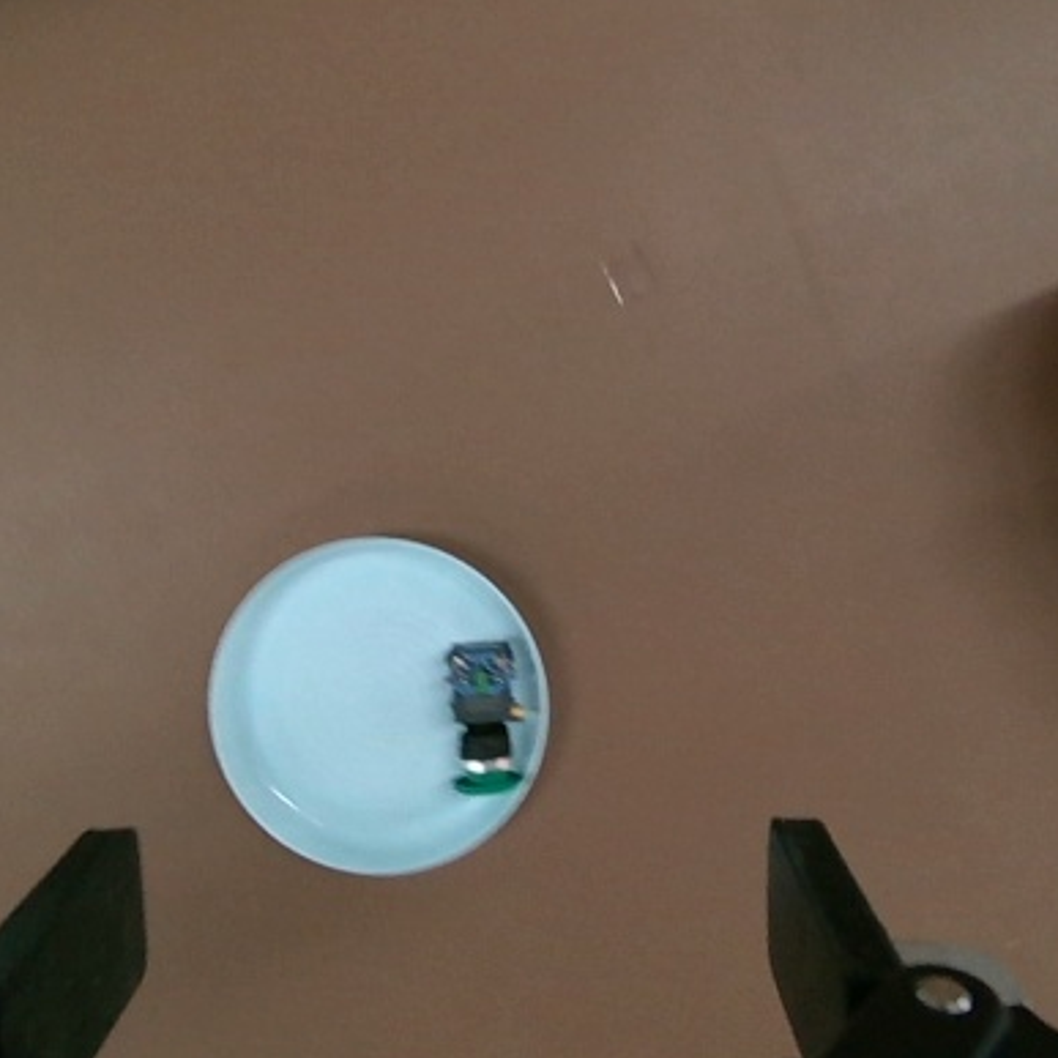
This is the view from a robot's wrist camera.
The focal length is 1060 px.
I'd like to know the width of the light blue plate. Use mm. Tell me briefly.
Approximately 187 millimeters.
